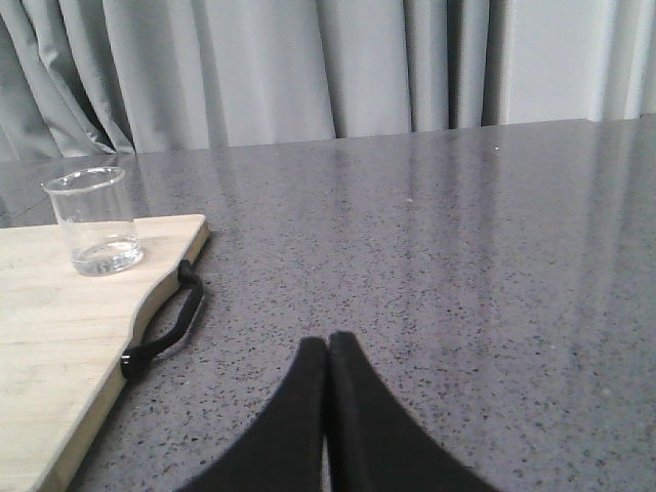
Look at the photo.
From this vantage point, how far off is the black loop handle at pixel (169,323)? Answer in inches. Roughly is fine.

about 12in

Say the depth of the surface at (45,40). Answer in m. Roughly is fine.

about 0.65m

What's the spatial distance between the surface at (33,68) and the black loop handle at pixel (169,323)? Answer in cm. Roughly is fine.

about 55cm

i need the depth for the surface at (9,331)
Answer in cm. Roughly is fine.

about 28cm

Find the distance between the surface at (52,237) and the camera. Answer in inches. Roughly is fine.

about 16in

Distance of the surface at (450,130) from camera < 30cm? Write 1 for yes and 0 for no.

0

